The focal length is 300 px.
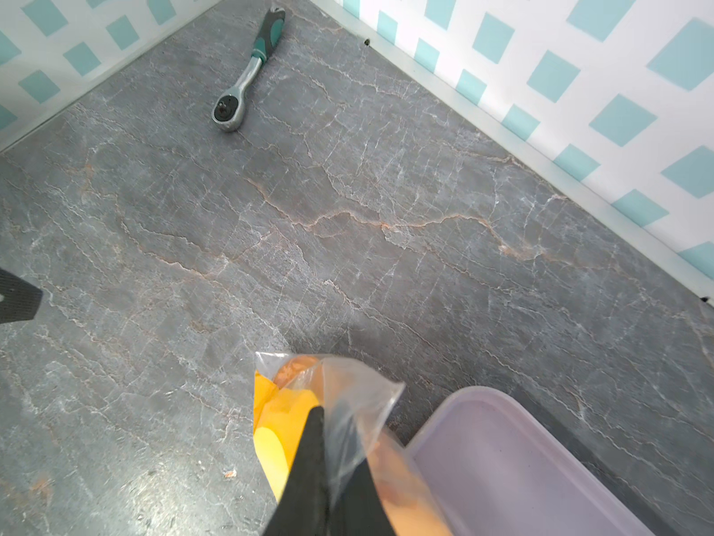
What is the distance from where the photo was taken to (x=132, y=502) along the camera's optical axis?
0.648ft

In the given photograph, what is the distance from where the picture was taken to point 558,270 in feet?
0.85

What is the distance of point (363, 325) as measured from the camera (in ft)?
0.79

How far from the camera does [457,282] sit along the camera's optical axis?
0.25 meters

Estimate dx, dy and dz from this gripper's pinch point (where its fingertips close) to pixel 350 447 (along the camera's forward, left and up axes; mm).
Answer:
(-20, -8, 6)

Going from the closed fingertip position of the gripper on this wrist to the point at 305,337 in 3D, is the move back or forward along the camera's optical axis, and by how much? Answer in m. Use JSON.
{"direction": "forward", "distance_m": 0.139}

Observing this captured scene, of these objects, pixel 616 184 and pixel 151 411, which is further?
pixel 616 184

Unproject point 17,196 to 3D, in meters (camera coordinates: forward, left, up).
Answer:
(0.260, 0.338, 0.066)

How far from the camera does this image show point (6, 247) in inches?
9.66

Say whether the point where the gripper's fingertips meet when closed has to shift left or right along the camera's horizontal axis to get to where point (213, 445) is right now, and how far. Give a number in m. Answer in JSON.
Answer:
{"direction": "left", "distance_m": 0.094}

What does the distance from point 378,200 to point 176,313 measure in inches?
7.68

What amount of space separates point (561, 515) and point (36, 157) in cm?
52.9

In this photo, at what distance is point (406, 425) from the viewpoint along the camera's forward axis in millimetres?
221

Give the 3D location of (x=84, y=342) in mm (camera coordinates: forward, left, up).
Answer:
(226, 225, -57)

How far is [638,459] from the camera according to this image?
0.22 meters

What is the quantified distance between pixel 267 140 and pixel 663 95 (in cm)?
30.9

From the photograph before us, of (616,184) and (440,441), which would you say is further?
(616,184)

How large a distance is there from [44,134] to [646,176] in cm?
57.5

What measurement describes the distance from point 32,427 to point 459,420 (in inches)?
12.54

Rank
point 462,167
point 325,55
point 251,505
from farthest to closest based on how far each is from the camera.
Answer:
point 325,55
point 462,167
point 251,505

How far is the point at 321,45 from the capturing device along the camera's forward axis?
323mm

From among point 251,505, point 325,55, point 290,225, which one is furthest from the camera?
point 325,55

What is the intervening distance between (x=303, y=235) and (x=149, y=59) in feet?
0.92

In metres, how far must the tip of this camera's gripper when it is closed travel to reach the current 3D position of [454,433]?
0.15

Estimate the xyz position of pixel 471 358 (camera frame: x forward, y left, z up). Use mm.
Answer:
(236, -83, -62)

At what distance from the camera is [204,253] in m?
0.25
